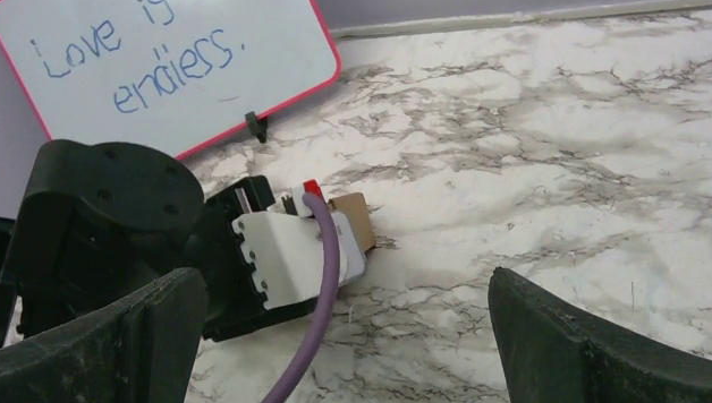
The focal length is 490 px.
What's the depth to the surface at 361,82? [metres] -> around 0.652 m
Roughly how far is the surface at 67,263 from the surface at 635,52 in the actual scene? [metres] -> around 0.524 m
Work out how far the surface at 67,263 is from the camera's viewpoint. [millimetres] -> around 215 mm
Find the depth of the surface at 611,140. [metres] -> around 0.438 m
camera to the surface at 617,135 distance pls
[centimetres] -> around 44.1 cm
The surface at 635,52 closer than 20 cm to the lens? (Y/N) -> N
